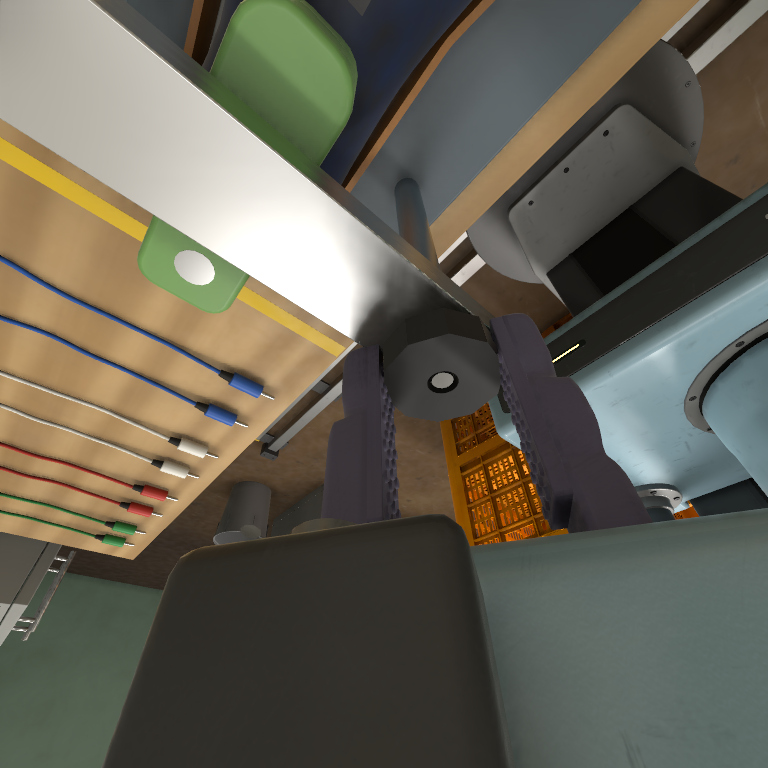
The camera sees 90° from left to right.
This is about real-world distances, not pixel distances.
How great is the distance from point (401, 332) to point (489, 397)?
32mm

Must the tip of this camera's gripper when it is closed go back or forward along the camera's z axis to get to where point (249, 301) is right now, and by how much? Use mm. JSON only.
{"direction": "forward", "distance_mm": 154}

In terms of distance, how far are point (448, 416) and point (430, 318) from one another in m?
0.032

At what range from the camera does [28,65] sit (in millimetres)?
70

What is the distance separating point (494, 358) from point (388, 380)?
2.9 centimetres

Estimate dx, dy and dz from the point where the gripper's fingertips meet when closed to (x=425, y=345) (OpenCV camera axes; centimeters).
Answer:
(0.9, -0.3, -2.2)

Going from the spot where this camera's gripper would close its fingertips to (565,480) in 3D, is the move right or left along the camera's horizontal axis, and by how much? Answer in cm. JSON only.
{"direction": "right", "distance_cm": 3.2}

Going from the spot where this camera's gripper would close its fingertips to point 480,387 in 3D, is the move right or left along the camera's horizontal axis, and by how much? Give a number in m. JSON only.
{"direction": "right", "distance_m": 0.026}

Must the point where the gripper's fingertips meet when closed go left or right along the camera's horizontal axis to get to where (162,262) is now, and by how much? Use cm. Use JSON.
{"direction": "left", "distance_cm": 6.5}

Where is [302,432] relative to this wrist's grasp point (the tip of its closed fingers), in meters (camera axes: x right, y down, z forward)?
(-0.356, 0.218, 1.552)

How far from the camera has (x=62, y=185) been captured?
0.710ft

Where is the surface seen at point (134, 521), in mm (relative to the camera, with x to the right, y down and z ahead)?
(-329, 181, 506)

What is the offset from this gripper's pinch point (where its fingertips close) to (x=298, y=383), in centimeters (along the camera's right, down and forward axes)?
(-7.5, 0.6, 21.4)

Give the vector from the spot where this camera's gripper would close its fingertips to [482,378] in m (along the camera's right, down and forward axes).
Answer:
(0.026, 0.005, -0.013)

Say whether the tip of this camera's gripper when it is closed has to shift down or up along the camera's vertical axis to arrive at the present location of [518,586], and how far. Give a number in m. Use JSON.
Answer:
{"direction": "down", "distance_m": 0.033}

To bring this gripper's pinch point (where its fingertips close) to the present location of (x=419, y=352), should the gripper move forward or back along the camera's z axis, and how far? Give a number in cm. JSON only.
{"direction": "back", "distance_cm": 2.1}

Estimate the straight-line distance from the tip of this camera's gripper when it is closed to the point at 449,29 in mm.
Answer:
131

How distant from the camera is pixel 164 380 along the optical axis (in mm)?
326

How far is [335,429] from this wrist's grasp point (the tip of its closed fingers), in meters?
0.033

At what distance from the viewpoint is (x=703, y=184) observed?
65.5cm
